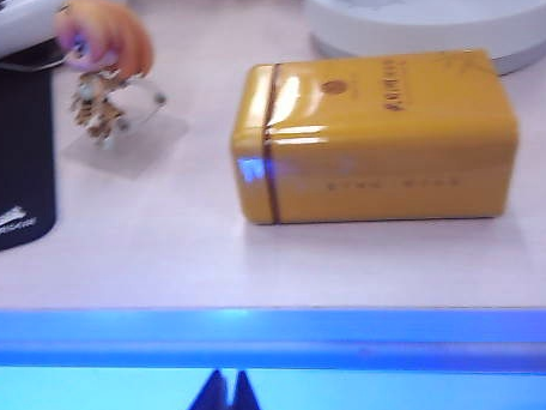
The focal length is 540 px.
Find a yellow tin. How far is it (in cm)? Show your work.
Position in the image: (374, 136)
Endpoints: (230, 144), (517, 132)
Span in pixels = √((517 - 230)² + (144 - 132)²) = 287 px
True span ≈ 13.2 cm
Depth = focal length · true span / span in pixels = 540 · 13.2 / 287 = 24.8 cm
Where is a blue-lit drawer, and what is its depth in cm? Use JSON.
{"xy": [368, 398], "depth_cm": 30.5}
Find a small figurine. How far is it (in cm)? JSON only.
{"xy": [102, 61], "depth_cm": 32.0}
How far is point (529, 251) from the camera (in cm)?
26.3
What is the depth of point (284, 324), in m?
0.259
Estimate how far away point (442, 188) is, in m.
0.266
